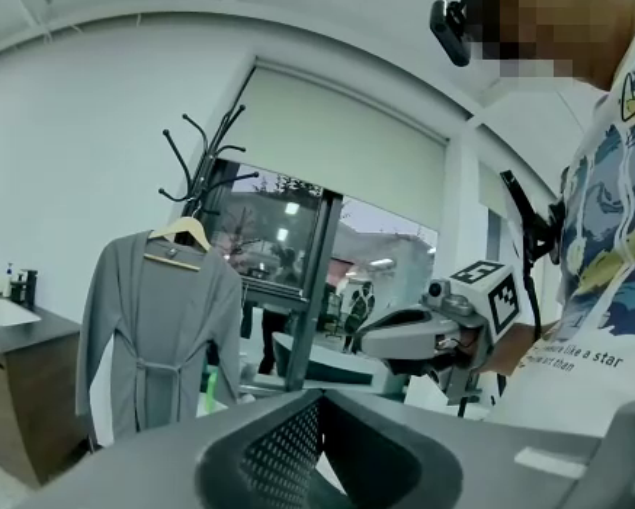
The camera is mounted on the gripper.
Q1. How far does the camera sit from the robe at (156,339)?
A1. Close to 55.5 cm.

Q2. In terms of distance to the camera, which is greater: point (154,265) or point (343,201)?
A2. point (343,201)

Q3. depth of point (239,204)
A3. 126.1 cm.

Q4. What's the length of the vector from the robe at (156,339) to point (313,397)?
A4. I get 70.5 cm.

